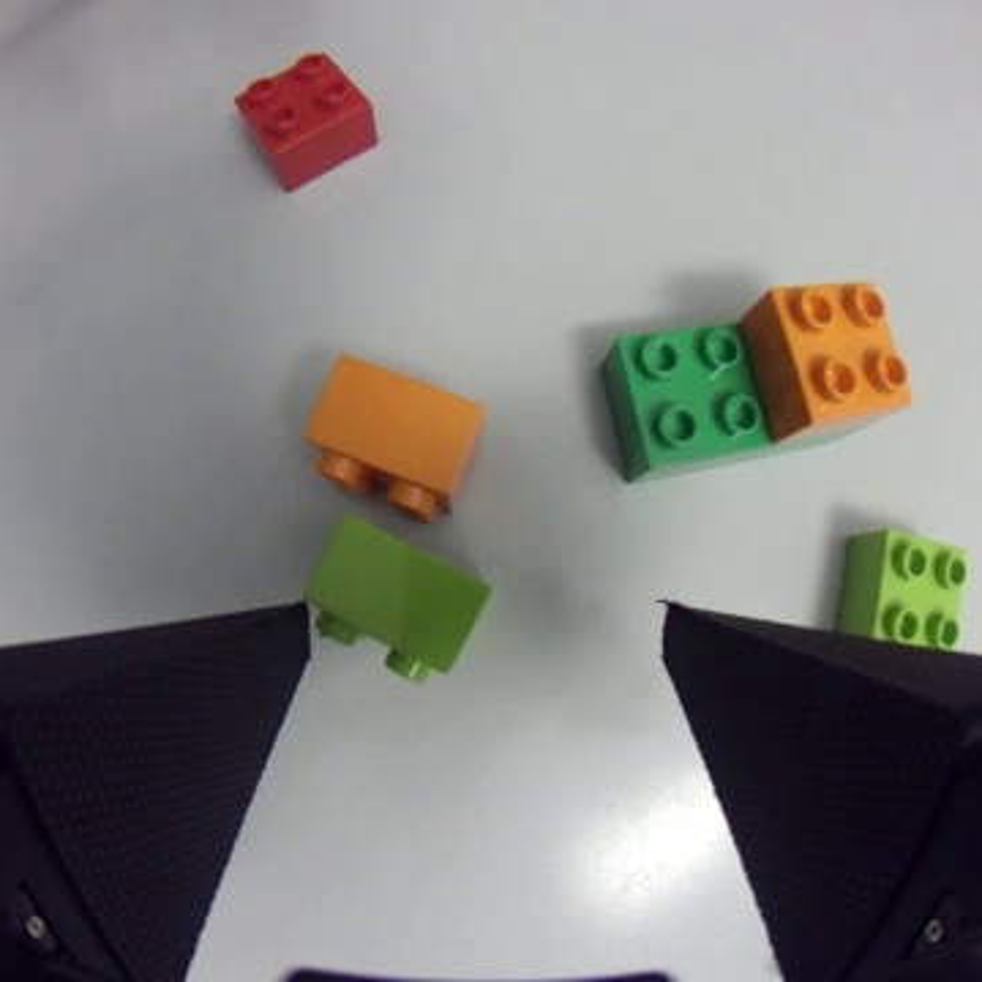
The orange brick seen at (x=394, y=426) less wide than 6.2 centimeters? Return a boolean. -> True
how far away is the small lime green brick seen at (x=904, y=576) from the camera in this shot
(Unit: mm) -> It's about 129 millimeters away.
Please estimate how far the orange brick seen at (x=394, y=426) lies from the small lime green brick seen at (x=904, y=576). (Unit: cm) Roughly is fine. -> I get 13 centimeters.
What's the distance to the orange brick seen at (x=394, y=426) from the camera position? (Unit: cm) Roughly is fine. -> The orange brick seen at (x=394, y=426) sits about 12 centimeters away.
